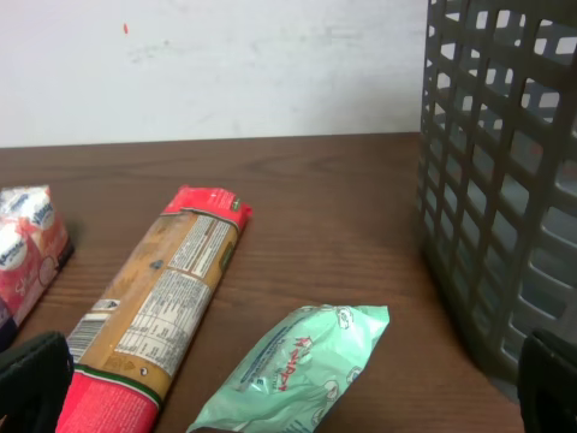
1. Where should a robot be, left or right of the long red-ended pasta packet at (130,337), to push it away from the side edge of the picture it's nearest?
Left.
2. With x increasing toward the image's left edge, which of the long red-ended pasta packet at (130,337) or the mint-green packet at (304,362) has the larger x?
The long red-ended pasta packet.
